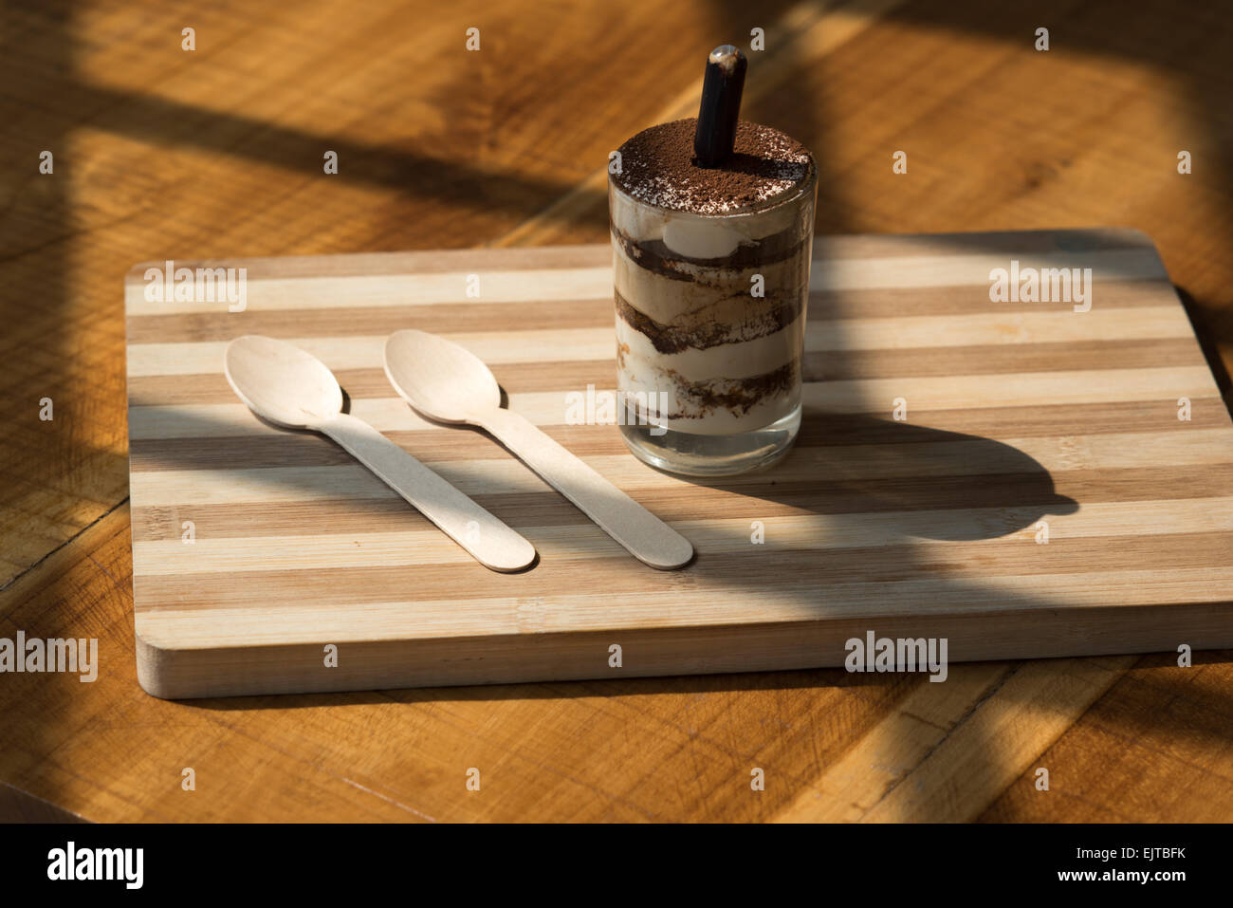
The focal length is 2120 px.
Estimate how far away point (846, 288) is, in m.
0.70
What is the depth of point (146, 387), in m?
0.66
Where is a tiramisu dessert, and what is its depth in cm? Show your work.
Pixel: (709, 290)
Edges: (709, 475), (716, 49)
Size in the image = √((716 − 709)² + (475 − 49)²) = 426 px
True size ≈ 11.9 cm
Distance from the camera = focal length × true size ÷ size in the image = 2120 × 11.9 ÷ 426 = 59.2 cm
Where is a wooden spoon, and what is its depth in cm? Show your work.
Pixel: (480, 406)
Edges: (389, 340), (685, 564)
Size in the image = √((685 − 389)² + (564 − 340)²) = 371 px
True size ≈ 11.2 cm
Distance from the camera = focal length × true size ÷ size in the image = 2120 × 11.2 ÷ 371 = 64.0 cm
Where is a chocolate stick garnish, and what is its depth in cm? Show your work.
Pixel: (719, 106)
Edges: (709, 167), (728, 45)
Size in the image = √((728 − 709)² + (167 − 45)²) = 123 px
True size ≈ 3.3 cm
Distance from the camera = focal length × true size ÷ size in the image = 2120 × 3.3 ÷ 123 = 56.9 cm
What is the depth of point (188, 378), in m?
0.66
